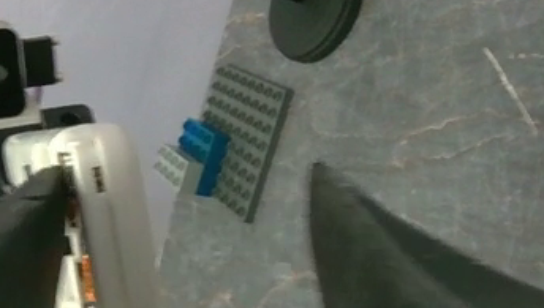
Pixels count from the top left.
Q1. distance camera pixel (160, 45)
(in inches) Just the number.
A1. 29.7

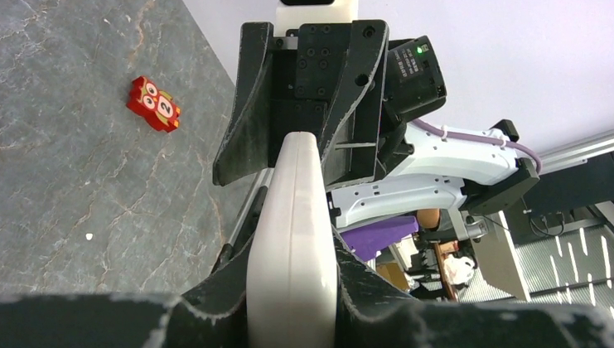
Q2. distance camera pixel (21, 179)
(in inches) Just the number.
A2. 11.7

